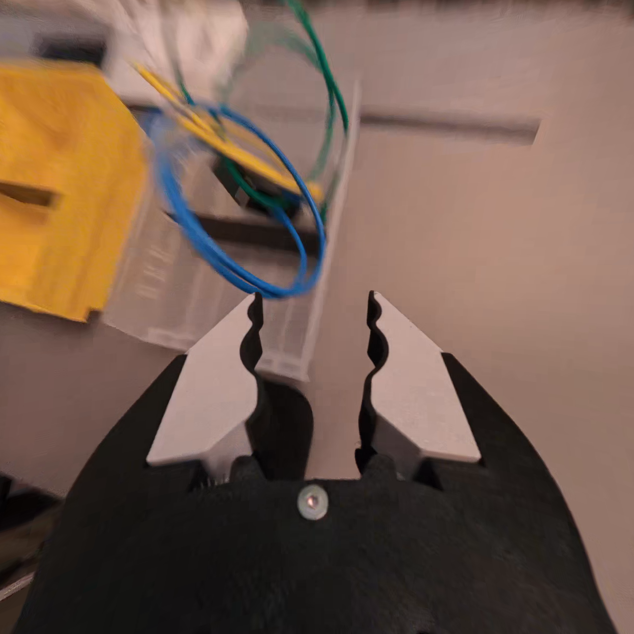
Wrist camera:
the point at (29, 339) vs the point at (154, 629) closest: the point at (154, 629)
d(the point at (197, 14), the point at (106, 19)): 18.4 cm
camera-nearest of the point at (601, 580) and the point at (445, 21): the point at (601, 580)
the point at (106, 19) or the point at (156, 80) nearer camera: the point at (156, 80)
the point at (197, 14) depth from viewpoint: 42.6 cm
